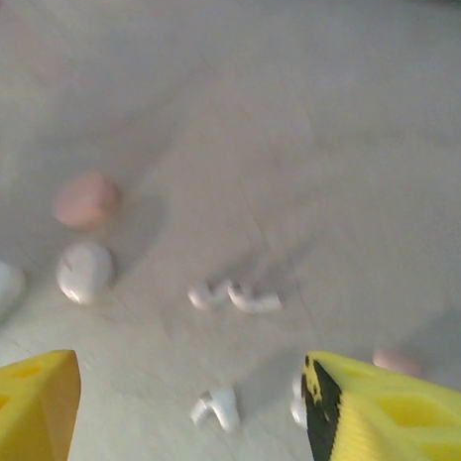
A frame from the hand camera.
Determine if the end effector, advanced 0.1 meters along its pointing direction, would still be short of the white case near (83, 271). yep
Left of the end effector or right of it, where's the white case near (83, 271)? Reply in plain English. Looks like left.
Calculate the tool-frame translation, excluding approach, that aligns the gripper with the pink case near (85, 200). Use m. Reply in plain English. In the gripper's frame, pointing the fingers straight at the pink case near (85, 200) calls for a shift of 0.087 meters left and 0.056 meters down.
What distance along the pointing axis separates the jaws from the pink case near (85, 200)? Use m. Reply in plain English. Around 0.239 meters forward.
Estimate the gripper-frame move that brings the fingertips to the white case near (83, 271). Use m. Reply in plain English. Shift 0.082 meters left, 0.096 meters down and 0.192 meters forward.
